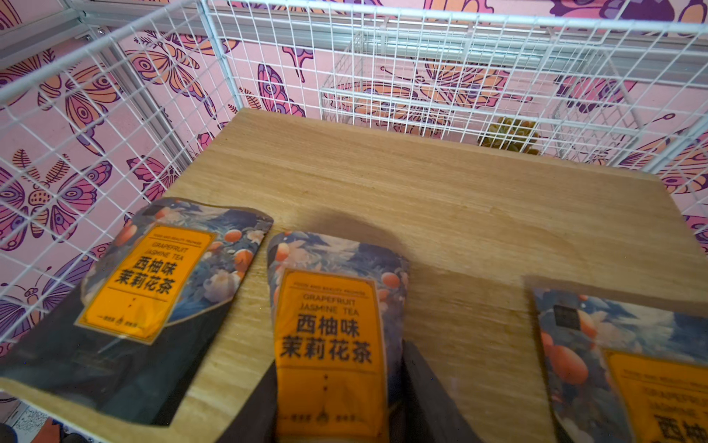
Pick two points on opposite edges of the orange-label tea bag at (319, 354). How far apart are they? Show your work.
Physical size ≈ 3.2 cm
Opposite edges: (275, 356), (384, 353)
Size in the image = √((384 − 275)² + (356 − 353)²) = 109 px
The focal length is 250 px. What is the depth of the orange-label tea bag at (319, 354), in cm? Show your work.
Distance = focal length × physical size ÷ size in the image = 250 × 3.2 ÷ 109 = 7.3 cm
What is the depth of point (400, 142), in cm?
17.7
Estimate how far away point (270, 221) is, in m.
0.138
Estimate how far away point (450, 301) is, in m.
0.112
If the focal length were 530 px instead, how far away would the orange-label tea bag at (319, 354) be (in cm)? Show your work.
Distance = focal length × physical size ÷ size in the image = 530 × 3.2 ÷ 109 = 15.6 cm
